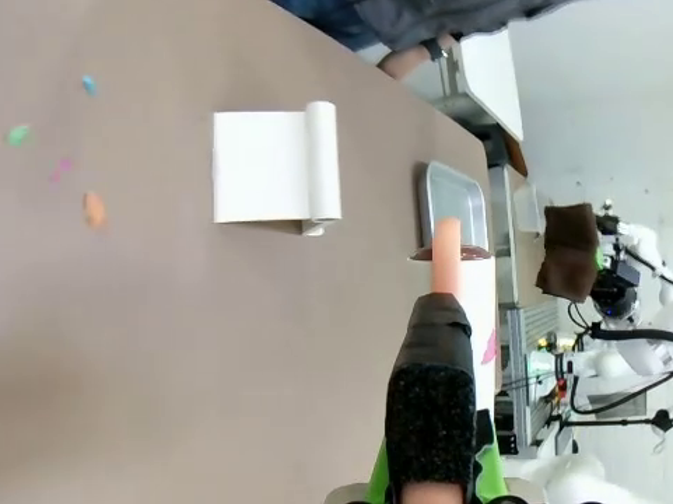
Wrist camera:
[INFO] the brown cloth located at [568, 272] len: 14.2 centimetres
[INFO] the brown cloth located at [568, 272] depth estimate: 73.5 centimetres
